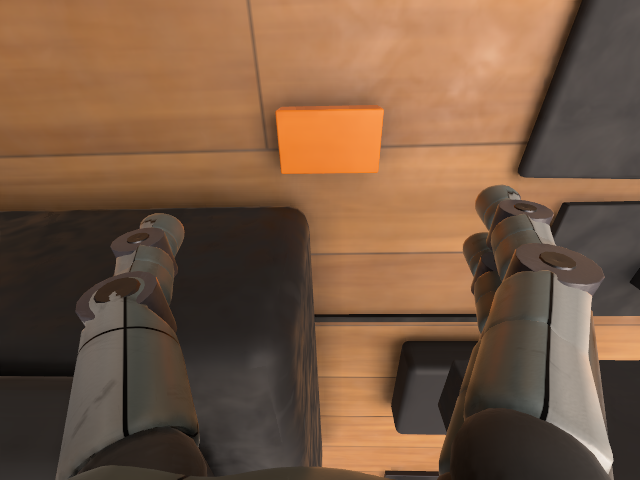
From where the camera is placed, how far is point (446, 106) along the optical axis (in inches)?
10.94

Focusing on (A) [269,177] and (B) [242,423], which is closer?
(B) [242,423]

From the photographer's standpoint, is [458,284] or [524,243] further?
[458,284]

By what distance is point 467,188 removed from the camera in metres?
0.322

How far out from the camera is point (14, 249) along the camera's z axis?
25.3cm

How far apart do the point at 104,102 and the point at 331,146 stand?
0.785 feet

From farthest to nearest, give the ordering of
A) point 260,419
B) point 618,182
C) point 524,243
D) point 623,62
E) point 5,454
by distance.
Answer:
point 618,182, point 623,62, point 260,419, point 5,454, point 524,243

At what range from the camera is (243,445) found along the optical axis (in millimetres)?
196

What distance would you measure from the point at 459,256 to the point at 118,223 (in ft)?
1.349

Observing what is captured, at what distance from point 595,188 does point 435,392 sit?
1.143 feet

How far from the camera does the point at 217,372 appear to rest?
0.157 metres

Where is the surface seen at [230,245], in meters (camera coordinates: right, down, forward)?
(-0.080, 0.005, 0.247)

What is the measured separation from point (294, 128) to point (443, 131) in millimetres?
157

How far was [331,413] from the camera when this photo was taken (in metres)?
0.587

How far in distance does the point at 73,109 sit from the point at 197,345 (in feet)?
0.986

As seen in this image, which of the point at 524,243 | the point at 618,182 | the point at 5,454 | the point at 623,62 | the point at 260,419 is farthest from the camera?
the point at 618,182

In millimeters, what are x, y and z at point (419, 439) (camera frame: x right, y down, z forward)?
(230, 460, 636)

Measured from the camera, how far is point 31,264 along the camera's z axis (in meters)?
0.231

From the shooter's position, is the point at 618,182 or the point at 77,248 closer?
the point at 77,248

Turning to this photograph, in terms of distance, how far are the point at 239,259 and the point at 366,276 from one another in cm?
21.5

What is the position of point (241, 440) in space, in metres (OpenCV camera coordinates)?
(-0.055, 0.140, 0.193)

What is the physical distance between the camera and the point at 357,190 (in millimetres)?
326

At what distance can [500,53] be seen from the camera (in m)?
0.254
